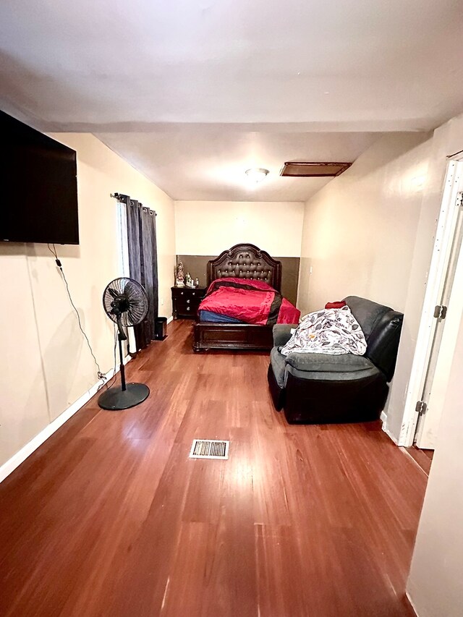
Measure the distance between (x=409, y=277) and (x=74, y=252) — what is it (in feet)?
8.57

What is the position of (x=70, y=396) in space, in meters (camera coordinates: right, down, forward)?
(-1.34, 0.73, 2.29)

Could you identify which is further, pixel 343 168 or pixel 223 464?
pixel 343 168

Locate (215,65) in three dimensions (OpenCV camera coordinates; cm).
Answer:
(-7, -103, 117)

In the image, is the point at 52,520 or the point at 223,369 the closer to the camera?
the point at 52,520

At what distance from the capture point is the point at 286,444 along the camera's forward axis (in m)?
2.01

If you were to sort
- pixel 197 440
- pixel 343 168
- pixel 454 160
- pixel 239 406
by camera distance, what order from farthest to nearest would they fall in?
pixel 343 168 → pixel 239 406 → pixel 197 440 → pixel 454 160

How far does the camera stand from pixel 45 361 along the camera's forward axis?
79.2 inches

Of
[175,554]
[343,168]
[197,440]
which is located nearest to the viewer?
[175,554]

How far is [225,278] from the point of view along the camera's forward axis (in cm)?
536

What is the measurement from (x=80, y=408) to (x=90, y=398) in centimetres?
15

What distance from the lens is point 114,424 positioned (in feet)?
7.20

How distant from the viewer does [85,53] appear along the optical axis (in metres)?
1.13

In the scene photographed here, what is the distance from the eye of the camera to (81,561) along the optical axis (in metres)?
1.24

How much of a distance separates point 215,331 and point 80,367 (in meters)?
1.74

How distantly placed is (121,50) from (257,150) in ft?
6.05

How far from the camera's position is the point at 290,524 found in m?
1.42

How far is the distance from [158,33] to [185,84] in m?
0.32

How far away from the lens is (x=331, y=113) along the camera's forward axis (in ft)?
5.05

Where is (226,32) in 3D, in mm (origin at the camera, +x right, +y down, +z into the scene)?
(-20, -1001, 1001)

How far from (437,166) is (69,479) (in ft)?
9.64

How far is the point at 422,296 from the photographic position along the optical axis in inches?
69.6

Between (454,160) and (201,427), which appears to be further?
(201,427)
